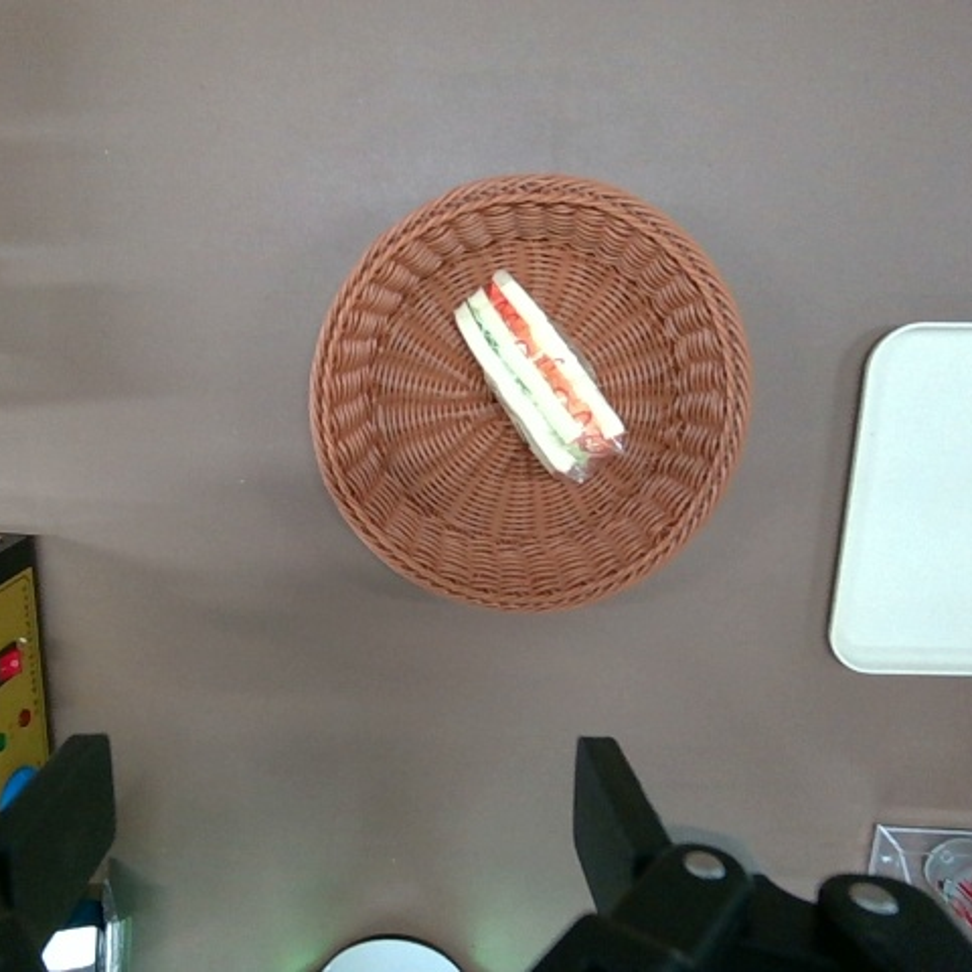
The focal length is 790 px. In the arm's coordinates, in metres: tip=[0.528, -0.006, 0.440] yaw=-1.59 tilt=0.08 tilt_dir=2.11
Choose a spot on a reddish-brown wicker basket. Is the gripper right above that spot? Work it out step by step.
Reddish-brown wicker basket: pixel (432, 476)
Spot straight below the gripper: (429, 446)
Error right in the picture ≈ 0.002 m
Error up in the picture ≈ -0.023 m
Picture right, in the arm's axes = (cos(yaw), sin(yaw)) = (cos(-1.59), sin(-1.59)) = (-0.019, -1.000)
Picture up, in the arm's axes = (-sin(yaw), cos(yaw)) = (1.000, -0.019)
Move = error right × picture right + error up × picture up = 0.002 × (-0.019, -1.000) + (-0.023) × (1.000, -0.019) = (-0.023, -0.002) m
New position = tip + move = (0.528, -0.006) + (-0.023, -0.002) = (0.505, -0.008) m
Distance to move = √((-0.023)² + (-0.002)²) = 0.023 m
Lined up (within 0.02 m)? 0.023 ≥ 0.02, so no
